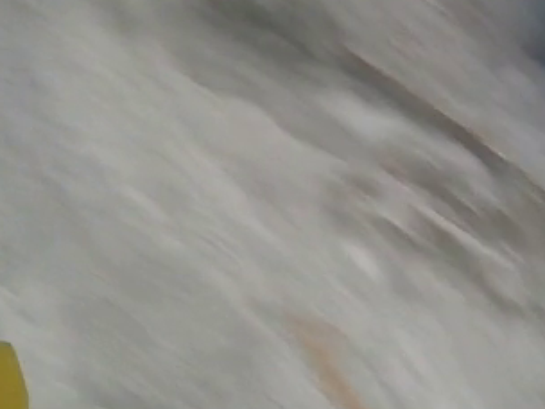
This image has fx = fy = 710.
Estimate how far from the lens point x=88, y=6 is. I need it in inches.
11.9 inches.
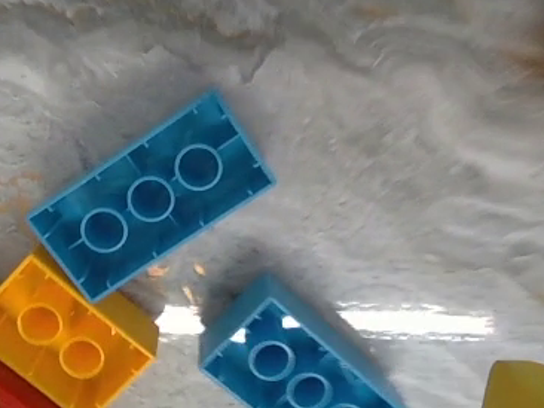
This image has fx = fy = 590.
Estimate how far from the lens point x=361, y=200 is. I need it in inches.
7.5 inches.
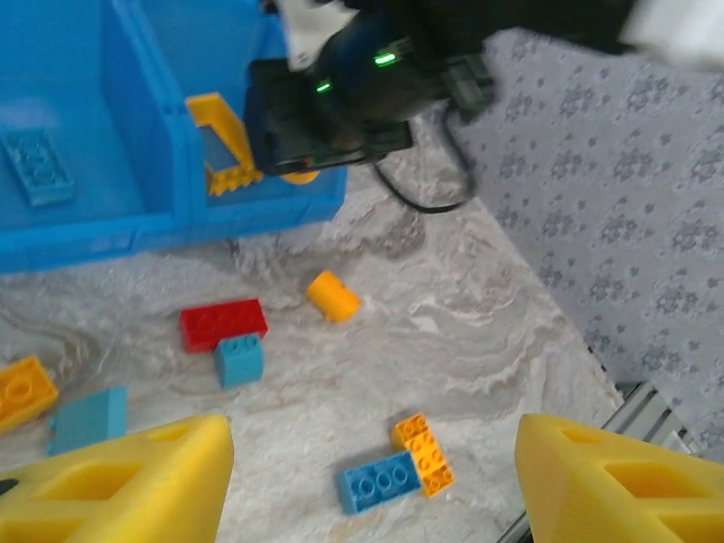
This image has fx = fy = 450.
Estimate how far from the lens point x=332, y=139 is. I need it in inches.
10.4 inches.
